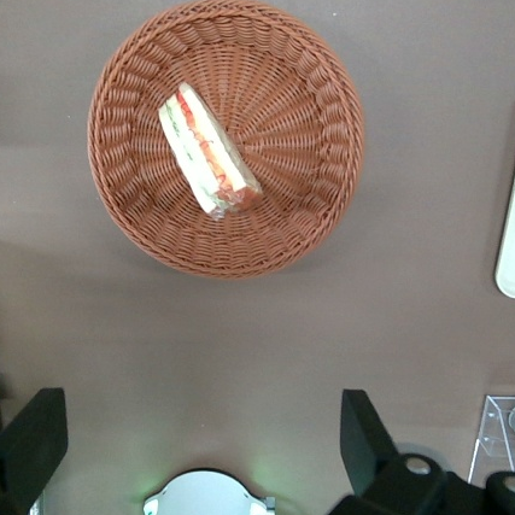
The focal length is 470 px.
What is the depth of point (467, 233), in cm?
57.6
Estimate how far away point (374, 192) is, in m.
0.561
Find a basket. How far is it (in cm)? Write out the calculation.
Pixel: (269, 77)
Endpoints: (88, 138), (362, 138)
Size in the image = 362 − 88 = 274 px
Real size ≈ 28.8 cm
Depth = focal length × real size / size in the image = 470 × 28.8 / 274 = 49.4 cm
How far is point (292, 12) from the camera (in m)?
0.500
